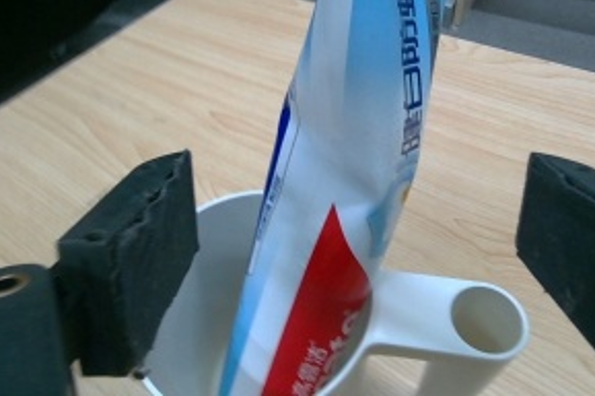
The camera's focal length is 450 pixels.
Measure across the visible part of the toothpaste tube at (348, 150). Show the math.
Real size ≈ 3.8 cm
Edge pixels: (278, 134), (415, 166)
Size in pixels = √((415 − 278)² + (166 − 134)²) = 141 px
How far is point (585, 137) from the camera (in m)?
0.308
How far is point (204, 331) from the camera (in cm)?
17.2
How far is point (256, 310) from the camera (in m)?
0.140
